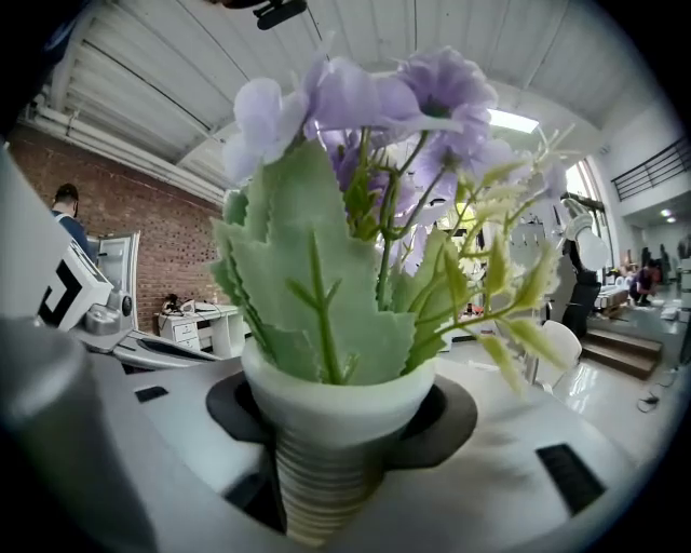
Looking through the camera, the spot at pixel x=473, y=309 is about 237.0 cm away.
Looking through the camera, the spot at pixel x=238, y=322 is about 229.6 cm away.
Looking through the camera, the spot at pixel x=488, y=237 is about 229.2 cm away.
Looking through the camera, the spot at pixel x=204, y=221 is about 211.0 cm away.
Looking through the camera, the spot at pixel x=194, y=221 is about 193.9 cm away.
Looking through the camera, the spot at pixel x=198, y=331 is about 187.4 cm away.
